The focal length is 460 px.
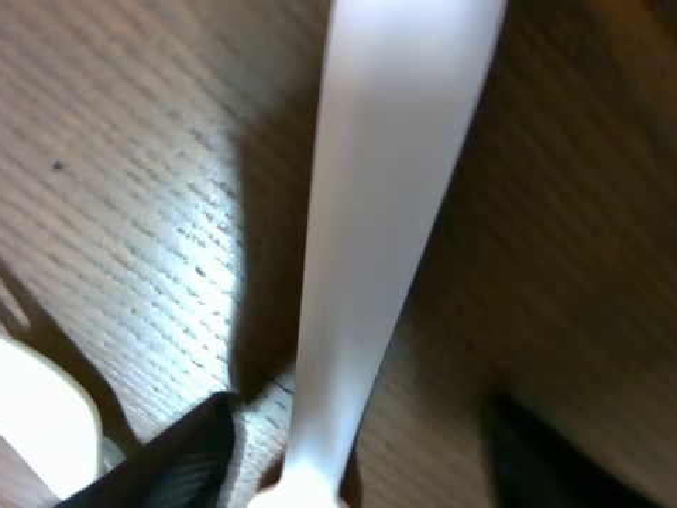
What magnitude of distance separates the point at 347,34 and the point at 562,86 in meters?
0.033

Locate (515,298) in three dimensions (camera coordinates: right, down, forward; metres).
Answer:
(0.032, 0.008, 0.082)

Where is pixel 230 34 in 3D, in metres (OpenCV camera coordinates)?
(-0.016, -0.033, 0.070)

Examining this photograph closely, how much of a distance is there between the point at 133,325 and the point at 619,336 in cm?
9.5

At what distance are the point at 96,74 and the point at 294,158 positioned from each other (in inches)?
1.34

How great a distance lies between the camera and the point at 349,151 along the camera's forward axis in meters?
0.067

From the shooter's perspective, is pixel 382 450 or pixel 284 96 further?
pixel 382 450

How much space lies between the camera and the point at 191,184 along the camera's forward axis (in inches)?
3.14

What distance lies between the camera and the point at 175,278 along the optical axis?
0.088 metres

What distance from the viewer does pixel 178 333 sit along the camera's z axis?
3.69 inches

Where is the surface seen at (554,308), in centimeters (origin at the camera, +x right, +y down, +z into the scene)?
(4.0, 1.0, 8.2)

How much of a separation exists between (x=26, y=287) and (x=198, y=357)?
37mm

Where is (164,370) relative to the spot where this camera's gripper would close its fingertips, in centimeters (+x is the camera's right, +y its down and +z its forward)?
(-4.0, -0.9, 0.3)

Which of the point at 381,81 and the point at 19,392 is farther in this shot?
the point at 19,392

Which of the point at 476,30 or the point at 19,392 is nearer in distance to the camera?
the point at 476,30

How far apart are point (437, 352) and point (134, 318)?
61 mm

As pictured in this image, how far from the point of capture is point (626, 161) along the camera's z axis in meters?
0.070

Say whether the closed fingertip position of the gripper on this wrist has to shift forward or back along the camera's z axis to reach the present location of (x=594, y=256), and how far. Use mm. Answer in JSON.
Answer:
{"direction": "back", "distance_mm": 18}

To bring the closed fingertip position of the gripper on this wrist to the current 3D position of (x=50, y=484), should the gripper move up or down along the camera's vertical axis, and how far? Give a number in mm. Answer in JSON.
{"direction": "down", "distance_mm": 22}

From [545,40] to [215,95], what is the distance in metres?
0.050

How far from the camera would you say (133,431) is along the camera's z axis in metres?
0.107

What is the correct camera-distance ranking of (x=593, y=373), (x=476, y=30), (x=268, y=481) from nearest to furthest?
(x=476, y=30) < (x=593, y=373) < (x=268, y=481)

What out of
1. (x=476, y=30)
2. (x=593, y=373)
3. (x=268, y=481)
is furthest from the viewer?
(x=268, y=481)

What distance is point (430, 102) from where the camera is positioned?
6.4cm

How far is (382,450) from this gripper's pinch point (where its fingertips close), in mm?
15

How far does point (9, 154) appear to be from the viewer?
8.1 centimetres

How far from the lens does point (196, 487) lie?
0.255 ft
